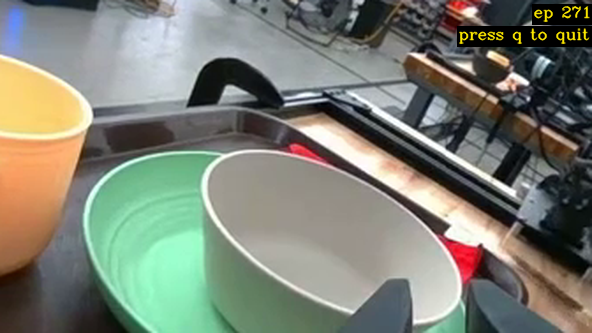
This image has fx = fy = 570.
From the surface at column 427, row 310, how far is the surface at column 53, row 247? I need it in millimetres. 221
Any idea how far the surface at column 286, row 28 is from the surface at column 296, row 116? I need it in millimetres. 4996
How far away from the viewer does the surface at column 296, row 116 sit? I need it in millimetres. 757
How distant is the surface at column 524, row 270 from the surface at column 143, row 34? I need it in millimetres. 3774
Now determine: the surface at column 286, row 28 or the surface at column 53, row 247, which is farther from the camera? surface at column 286, row 28
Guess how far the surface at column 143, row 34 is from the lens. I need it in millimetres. 4042
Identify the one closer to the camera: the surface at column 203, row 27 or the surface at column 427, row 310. surface at column 427, row 310
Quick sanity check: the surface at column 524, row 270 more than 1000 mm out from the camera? No.
